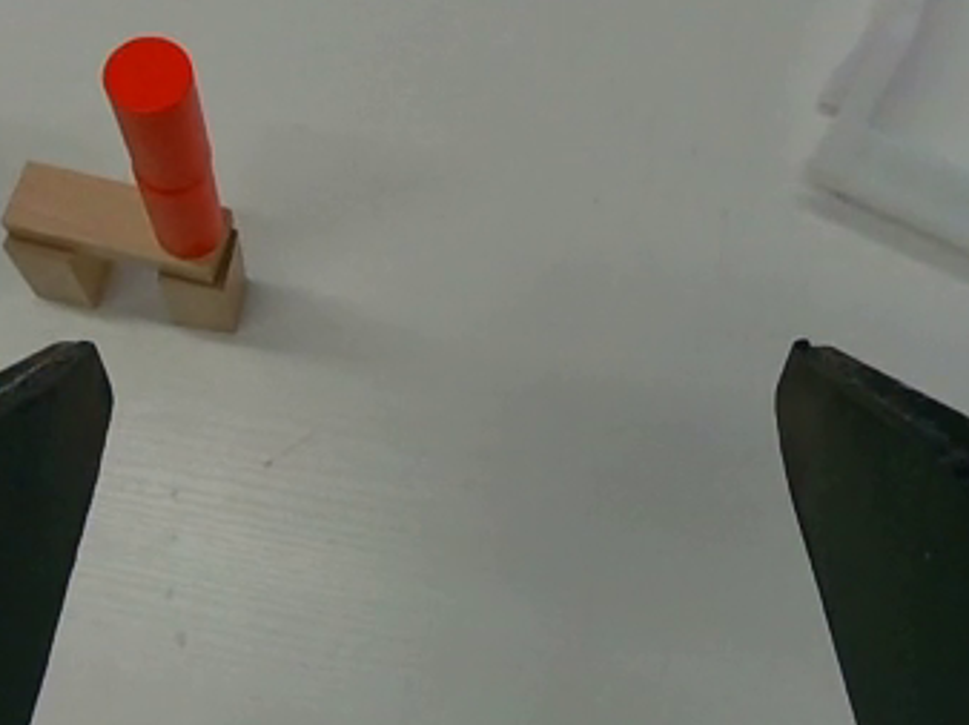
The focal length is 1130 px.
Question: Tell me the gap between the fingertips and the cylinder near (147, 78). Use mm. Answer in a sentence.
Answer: It measures 180mm.

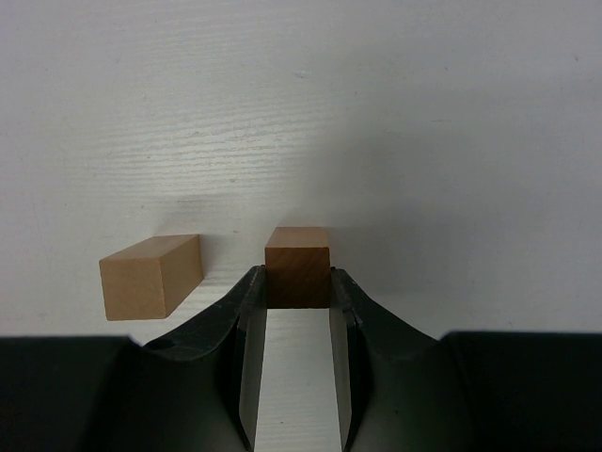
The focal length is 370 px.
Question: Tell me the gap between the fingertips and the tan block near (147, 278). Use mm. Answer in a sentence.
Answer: It measures 58mm.

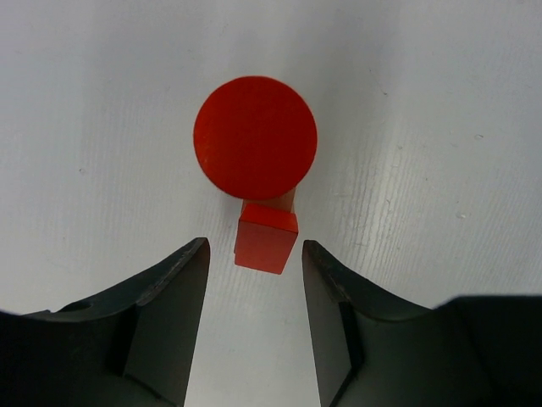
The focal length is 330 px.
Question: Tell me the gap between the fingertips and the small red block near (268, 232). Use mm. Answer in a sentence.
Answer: It measures 13mm.

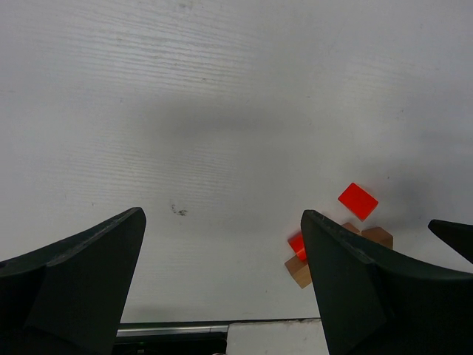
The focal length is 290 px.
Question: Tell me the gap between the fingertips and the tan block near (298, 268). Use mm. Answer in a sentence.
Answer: It measures 199mm.

